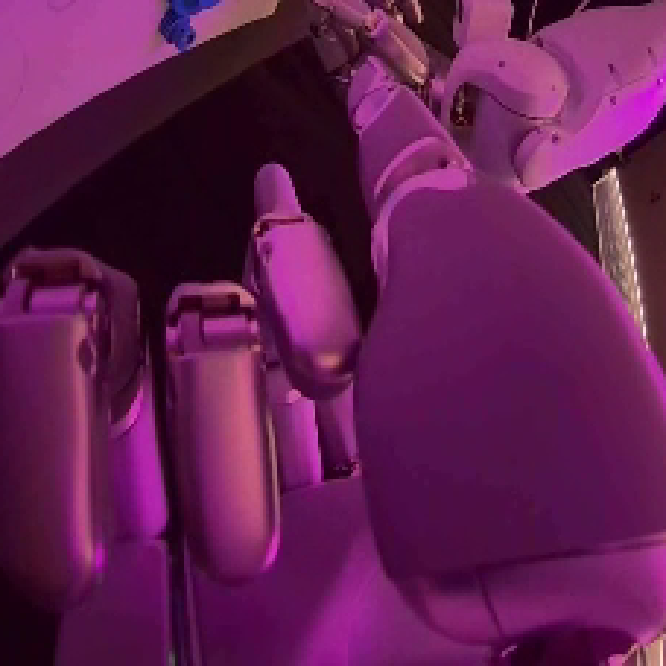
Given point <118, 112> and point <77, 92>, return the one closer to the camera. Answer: Point <77, 92>.
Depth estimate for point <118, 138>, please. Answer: 31.5 cm.
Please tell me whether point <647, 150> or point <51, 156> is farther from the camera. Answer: Point <647, 150>.
